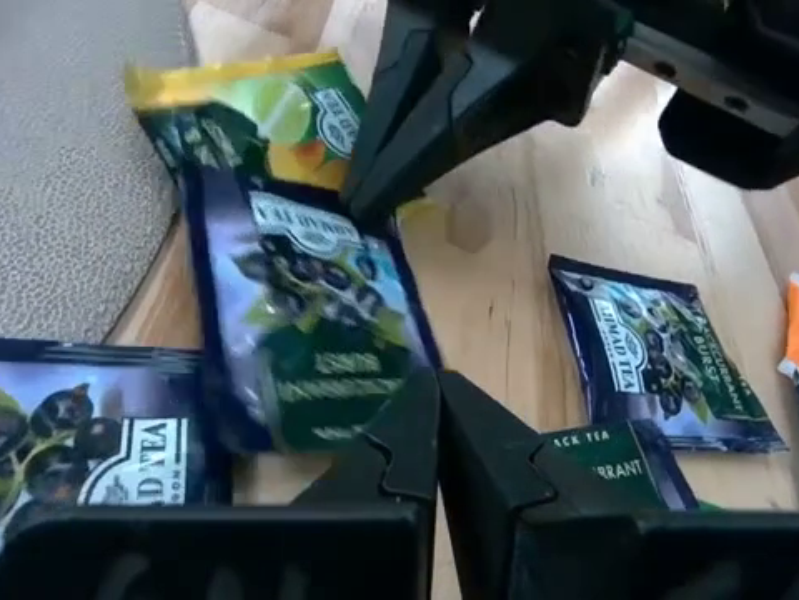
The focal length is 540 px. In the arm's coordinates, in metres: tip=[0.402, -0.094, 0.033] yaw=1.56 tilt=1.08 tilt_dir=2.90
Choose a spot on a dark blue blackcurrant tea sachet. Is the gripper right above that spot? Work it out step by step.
Dark blue blackcurrant tea sachet: at (15, 427)
Spot straight below the gripper: (406, 438)
Error right in the image ≈ -0.076 m
Error up in the image ≈ -0.011 m (measured parallel to the ground, though from here the point appears above the landing spot)
Image right, in the arm's axes = (cos(yaw), sin(yaw)) = (cos(1.56), sin(1.56)) = (0.011, 1.000)
Image up, in the arm's axes = (-sin(yaw), cos(yaw)) = (-1.000, 0.011)
Move = error right × image right + error up × image up = -0.076 × (0.011, 1.000) + (-0.011) × (-1.000, 0.011) = (0.010, -0.076) m
New position = tip + move = (0.402, -0.094) + (0.010, -0.076) = (0.412, -0.170) m
Distance to move = √(0.010² + (-0.076)²) = 0.077 m
Lined up (within 0.02 m)? 0.077 ≥ 0.02, so no
